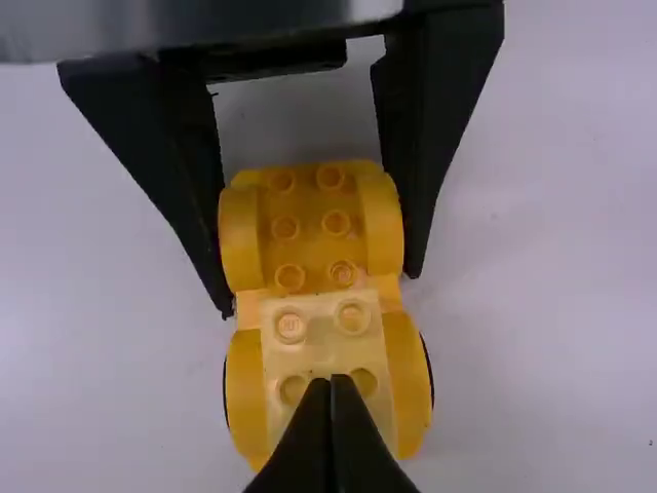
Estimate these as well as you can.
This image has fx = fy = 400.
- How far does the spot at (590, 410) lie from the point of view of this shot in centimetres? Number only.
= 13.1
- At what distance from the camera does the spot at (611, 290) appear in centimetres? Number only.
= 14.2
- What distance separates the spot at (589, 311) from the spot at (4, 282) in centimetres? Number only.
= 20.9
